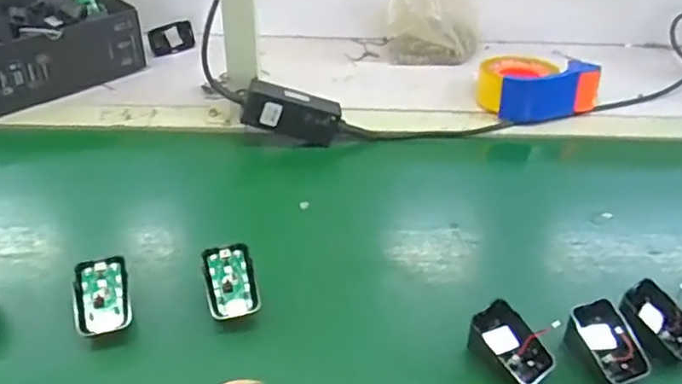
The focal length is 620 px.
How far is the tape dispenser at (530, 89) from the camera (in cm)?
84.5
